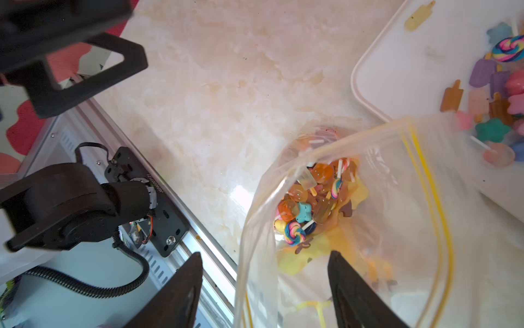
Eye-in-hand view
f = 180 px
the ziploc bag at <410, 240> offset from gripper (L/R) (cm) = right 17.5
